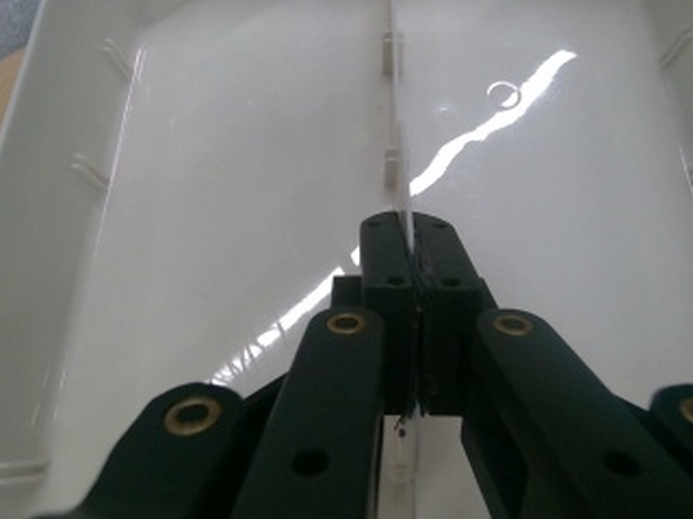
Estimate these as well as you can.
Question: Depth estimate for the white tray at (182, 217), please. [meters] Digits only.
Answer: 0.194

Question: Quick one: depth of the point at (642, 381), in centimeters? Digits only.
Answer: 15.5

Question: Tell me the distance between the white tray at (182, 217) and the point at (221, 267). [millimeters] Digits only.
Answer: 28

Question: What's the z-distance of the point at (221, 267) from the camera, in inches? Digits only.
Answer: 7.3

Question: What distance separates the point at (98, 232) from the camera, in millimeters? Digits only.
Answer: 196

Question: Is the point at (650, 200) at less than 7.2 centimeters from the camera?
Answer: No

